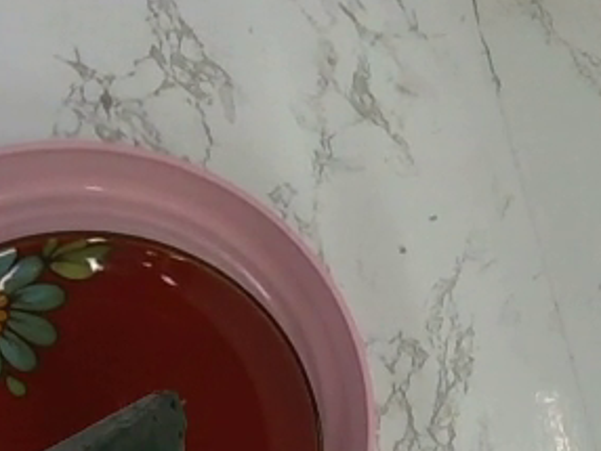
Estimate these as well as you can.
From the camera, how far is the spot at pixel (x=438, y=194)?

approx. 37.8 centimeters

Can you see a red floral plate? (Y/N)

Y

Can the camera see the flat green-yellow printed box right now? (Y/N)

N

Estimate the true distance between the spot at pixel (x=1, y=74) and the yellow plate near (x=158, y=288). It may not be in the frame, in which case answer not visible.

not visible

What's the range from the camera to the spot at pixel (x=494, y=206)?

approx. 38.4 centimeters

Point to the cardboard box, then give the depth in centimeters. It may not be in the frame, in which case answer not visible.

not visible

